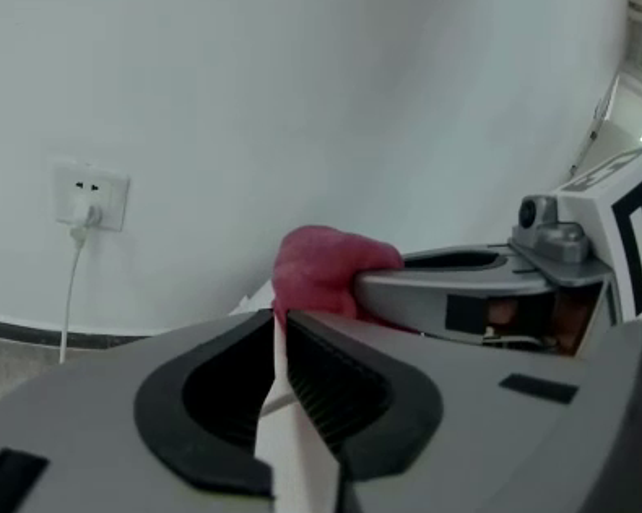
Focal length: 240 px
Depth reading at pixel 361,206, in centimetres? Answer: 41.9
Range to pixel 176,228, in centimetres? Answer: 27.7
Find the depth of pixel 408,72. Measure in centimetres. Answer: 25.8
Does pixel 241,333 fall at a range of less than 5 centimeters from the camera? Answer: No.
